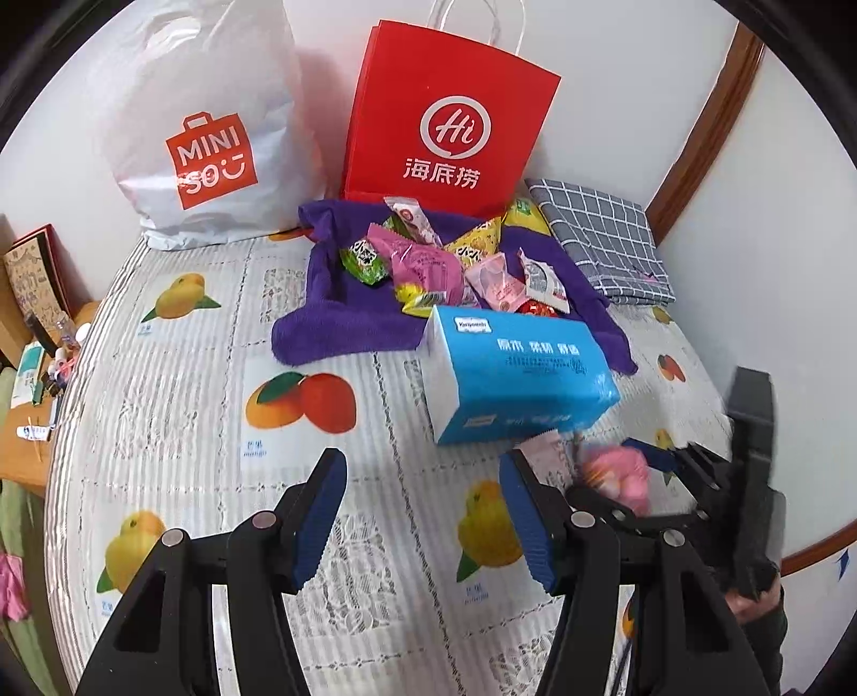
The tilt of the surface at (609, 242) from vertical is 68°.
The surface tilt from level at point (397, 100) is 88°.
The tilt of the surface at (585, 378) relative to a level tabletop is 8°.
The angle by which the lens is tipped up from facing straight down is 44°.
